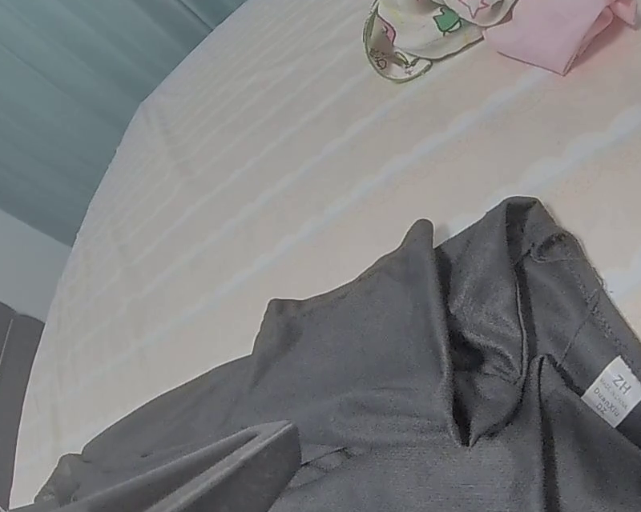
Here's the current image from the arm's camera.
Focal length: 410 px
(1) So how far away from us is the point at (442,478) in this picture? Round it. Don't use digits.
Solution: Sixteen centimetres
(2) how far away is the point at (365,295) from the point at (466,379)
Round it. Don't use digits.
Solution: Eight centimetres
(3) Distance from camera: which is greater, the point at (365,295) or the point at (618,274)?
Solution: The point at (365,295)
